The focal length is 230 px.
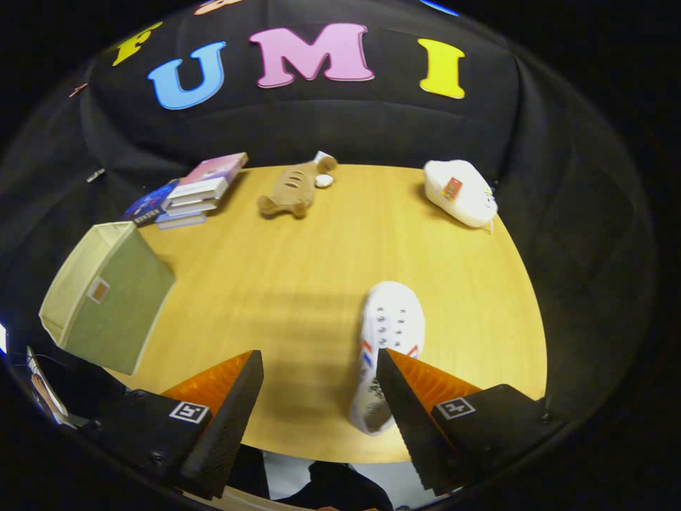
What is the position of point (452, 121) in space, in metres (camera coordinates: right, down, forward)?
(0.392, -0.524, 0.600)

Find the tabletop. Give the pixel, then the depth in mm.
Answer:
[286,284], 379 mm

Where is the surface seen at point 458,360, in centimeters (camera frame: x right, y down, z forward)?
(17.0, 16.4, 26.6)

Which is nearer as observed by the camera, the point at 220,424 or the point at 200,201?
the point at 220,424

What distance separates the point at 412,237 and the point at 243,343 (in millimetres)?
369

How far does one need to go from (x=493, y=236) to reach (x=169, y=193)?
2.855 feet

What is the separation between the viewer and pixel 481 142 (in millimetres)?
645

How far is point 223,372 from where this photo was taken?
100 millimetres

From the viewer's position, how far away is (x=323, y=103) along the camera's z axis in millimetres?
580

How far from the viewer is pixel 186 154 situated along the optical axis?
28.44 inches

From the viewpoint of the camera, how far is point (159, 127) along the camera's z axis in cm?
58.3

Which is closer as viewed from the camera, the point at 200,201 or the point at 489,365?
the point at 489,365

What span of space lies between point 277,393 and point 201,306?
0.727 ft

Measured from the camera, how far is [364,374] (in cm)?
22.0

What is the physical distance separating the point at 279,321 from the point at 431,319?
0.752 feet

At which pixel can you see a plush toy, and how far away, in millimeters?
(290,190), 490 millimeters

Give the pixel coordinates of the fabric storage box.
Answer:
(106, 309)

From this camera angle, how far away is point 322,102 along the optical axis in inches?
22.70

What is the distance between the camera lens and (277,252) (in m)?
0.434

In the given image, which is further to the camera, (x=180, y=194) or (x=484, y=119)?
(x=484, y=119)
